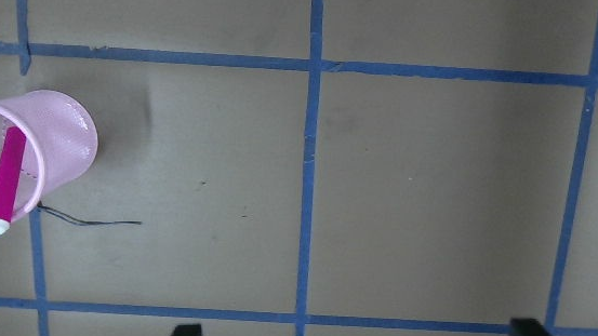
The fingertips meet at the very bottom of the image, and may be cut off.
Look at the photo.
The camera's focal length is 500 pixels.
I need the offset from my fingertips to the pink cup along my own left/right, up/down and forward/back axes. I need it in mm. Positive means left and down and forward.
209, -49, 231
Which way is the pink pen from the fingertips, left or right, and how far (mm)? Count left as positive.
229
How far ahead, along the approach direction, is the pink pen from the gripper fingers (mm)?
185
